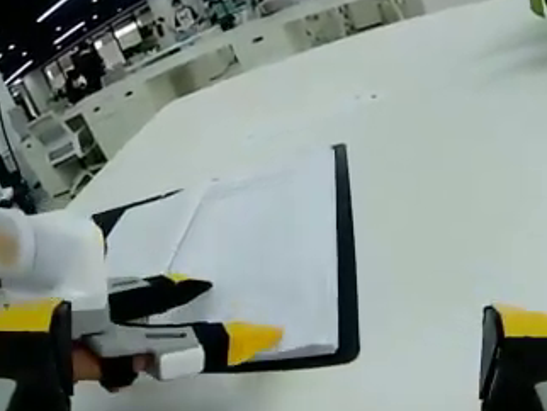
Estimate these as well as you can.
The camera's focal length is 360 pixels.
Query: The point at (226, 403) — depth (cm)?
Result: It's about 23.7cm away.
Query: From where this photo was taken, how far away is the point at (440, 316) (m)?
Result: That's 0.228m.
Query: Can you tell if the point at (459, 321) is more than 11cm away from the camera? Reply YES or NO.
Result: YES.
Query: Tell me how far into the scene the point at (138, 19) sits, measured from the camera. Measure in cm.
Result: Looks like 510.7cm.
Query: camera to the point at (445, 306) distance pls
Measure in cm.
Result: The point at (445, 306) sits about 23.3cm away.
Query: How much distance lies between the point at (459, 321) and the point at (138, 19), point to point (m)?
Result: They're about 6.293m apart.
